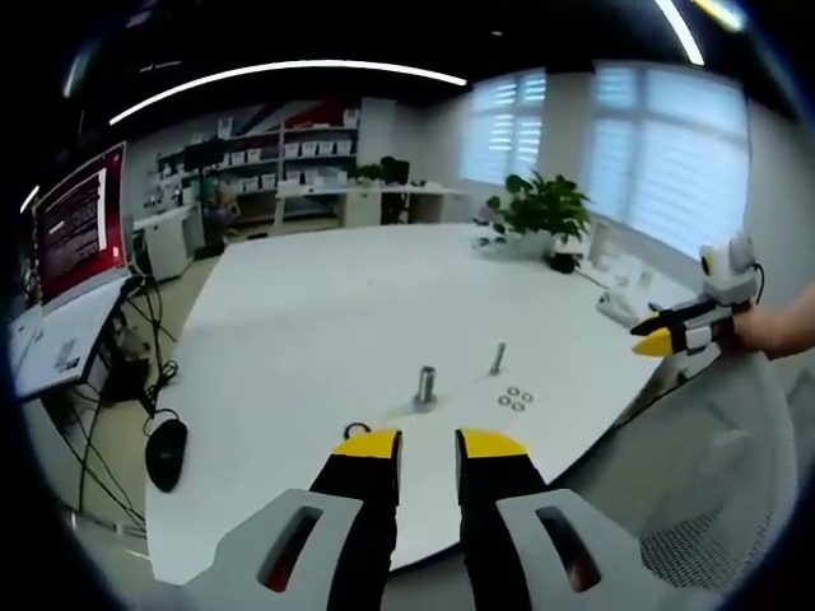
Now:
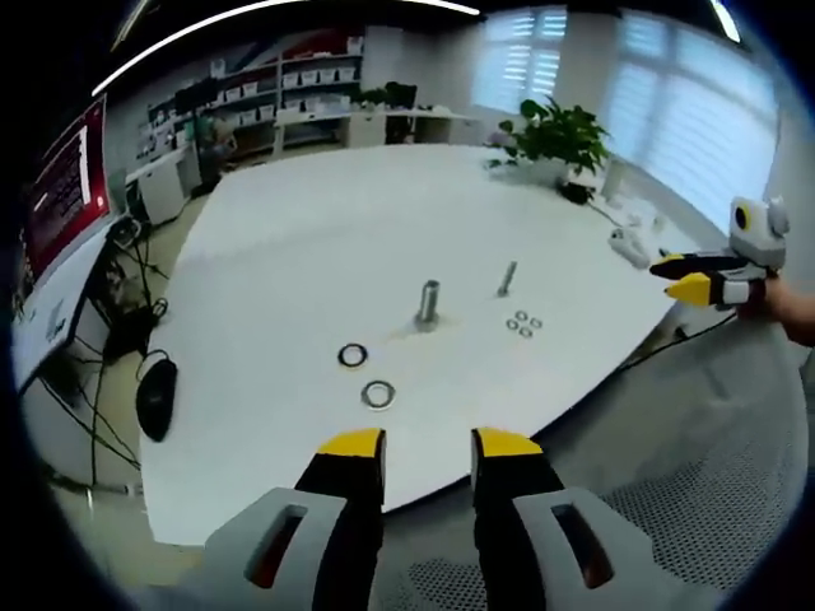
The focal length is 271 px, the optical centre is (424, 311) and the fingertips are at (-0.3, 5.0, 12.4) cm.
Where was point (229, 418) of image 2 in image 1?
[237, 480]
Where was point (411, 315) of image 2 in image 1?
[410, 396]
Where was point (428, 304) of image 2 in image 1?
[425, 387]
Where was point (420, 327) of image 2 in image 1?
[419, 407]
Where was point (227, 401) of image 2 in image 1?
[235, 465]
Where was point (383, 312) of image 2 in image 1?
[382, 390]
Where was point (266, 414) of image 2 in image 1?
[274, 480]
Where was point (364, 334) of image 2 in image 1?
[366, 412]
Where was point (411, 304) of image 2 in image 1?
[410, 387]
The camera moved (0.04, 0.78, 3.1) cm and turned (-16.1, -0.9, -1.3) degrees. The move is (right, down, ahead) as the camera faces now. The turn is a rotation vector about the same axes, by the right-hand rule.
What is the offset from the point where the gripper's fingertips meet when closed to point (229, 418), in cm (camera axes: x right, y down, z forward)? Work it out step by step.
Same point in image 1: (237, 480)
Lens distortion: too large to triangulate
Depth ≈ 22.6 cm
Right of the camera ≈ -21.7 cm
Down from the camera ≈ 11.8 cm
From the fingertips = (right, down, depth) - fingertips = (-21.7, 11.8, 22.6) - (-0.3, 5.0, 12.4) = (-21.4, 6.8, 10.2) cm
If I closed now, would that point be between the fingertips? no
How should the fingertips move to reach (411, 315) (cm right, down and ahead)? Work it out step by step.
Same point in image 1: (410, 396)
Lens distortion: small
With the camera's turn undone = (410, 396) rotated by (16.1, 0.9, 1.3) degrees = (414, 317)
Shift in x = 414 - 411 = 3 px, too small to triangulate
Depth ≈ 36.1 cm
Right of the camera = (x - centre x) · depth / focal length = (411 - 424) · 36.1 / 271 = -1.7 cm
Down from the camera = (y - centre y) · depth / focal length = (315 - 311) · 36.1 / 271 = 0.5 cm
From the fingertips = (right, down, depth) - fingertips = (-1.7, 0.5, 36.1) - (-0.3, 5.0, 12.4) = (-1.4, -4.5, 23.7) cm
If I closed now, would that point be between the fingertips? no
